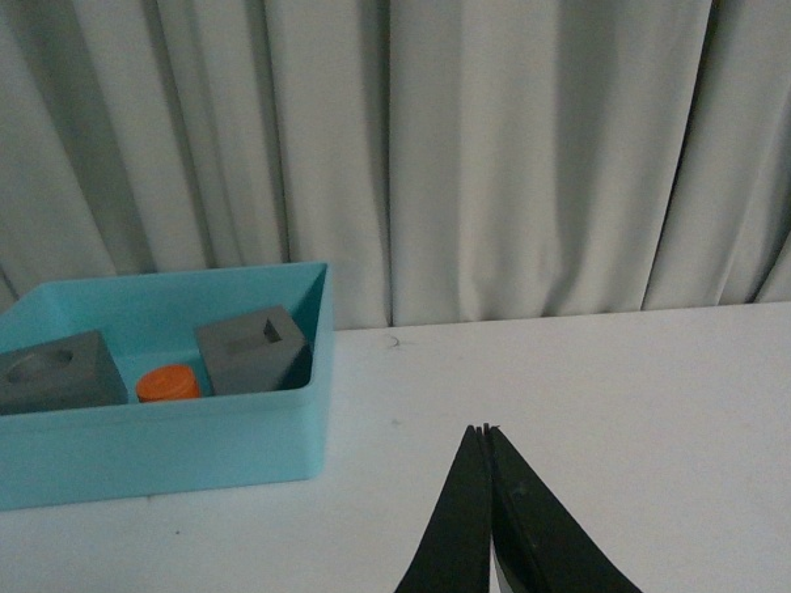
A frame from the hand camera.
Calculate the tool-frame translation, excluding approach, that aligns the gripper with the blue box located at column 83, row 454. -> Left 267 mm / down 219 mm
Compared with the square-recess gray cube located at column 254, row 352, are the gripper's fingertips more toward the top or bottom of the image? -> Bottom
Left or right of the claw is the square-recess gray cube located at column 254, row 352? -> Left
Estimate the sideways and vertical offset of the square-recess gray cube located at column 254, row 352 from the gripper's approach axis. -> Left 156 mm / down 188 mm
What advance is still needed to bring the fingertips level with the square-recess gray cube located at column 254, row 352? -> Approx. 311 mm
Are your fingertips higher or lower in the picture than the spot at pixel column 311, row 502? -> Higher
